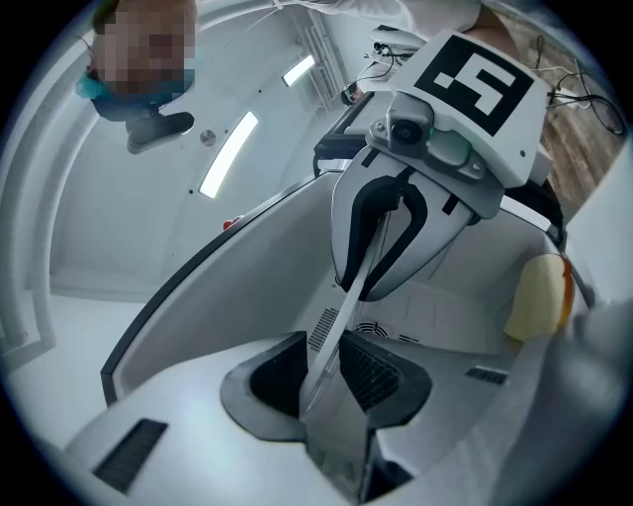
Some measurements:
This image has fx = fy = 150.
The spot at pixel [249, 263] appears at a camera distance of 126 millimeters.
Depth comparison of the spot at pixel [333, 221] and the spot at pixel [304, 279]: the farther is the spot at pixel [304, 279].
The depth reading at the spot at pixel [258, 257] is 134 millimeters.
